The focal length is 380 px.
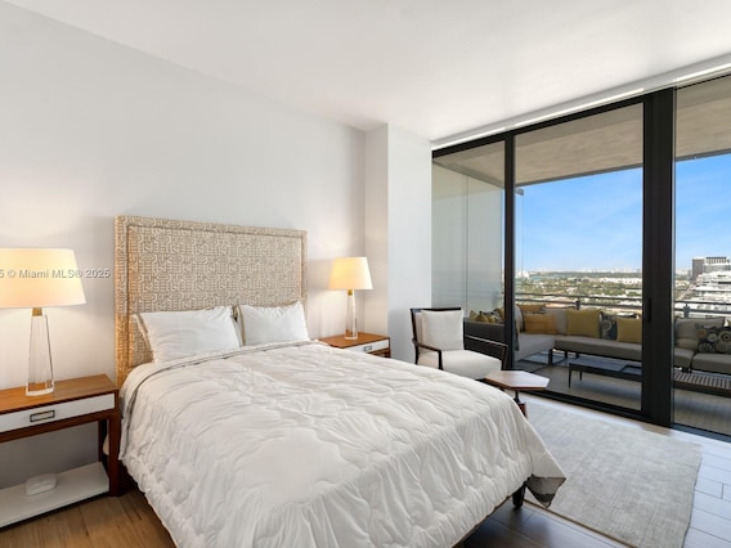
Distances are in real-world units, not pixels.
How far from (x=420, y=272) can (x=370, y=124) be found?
178 centimetres

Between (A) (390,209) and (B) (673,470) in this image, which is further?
(A) (390,209)

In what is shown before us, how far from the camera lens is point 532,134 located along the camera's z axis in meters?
4.05

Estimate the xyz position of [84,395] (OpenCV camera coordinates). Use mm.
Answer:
(-1565, 676, 2072)

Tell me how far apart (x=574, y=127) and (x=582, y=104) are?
0.95 ft

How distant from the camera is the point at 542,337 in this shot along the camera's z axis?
13.5 feet

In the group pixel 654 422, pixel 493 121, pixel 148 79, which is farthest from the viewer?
pixel 493 121

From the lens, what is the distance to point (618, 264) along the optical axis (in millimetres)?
3546

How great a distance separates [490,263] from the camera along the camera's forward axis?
14.6 ft

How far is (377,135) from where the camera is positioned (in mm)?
4235

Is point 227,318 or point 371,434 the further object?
point 227,318

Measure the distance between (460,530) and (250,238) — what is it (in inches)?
102

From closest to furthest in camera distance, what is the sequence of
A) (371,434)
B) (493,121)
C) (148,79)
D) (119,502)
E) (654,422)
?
(371,434)
(119,502)
(148,79)
(654,422)
(493,121)

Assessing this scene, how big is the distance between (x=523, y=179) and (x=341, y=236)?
2.07m

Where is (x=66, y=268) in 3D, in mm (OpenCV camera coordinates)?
(-1681, -33, 2088)

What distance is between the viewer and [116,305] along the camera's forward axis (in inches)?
101

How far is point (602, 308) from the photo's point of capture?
3.67 meters

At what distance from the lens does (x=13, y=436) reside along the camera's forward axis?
1.86m

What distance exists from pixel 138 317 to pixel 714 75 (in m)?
4.70

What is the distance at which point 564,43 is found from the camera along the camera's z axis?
8.62ft

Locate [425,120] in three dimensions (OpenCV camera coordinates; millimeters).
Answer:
(629, -1628, 4028)

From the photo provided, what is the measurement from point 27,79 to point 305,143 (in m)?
2.12

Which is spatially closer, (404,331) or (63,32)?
(63,32)
